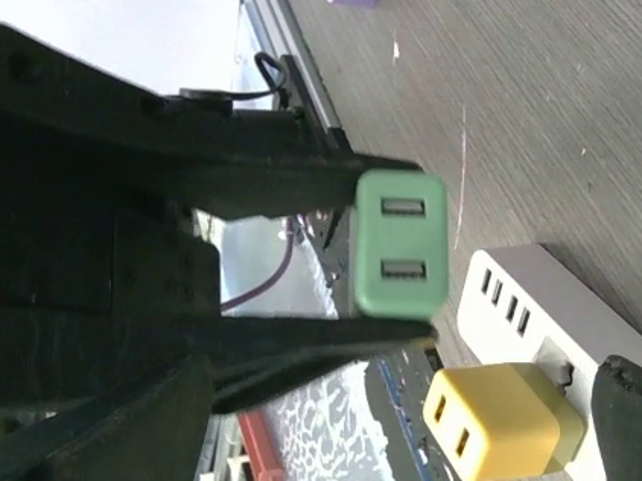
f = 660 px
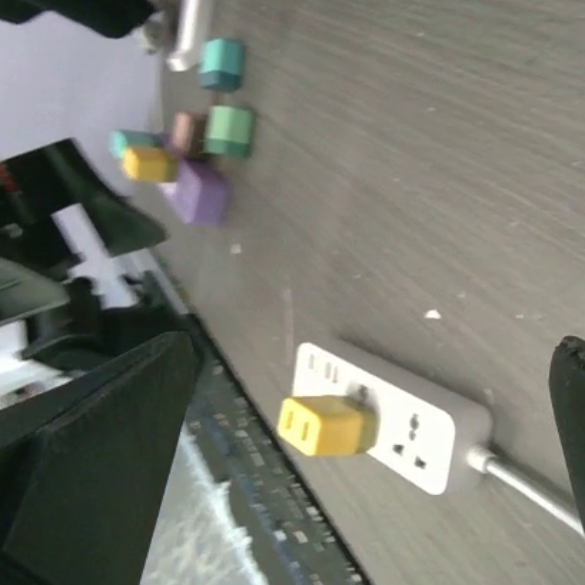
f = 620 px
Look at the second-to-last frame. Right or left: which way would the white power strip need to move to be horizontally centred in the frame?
left

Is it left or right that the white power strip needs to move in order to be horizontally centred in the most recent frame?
left

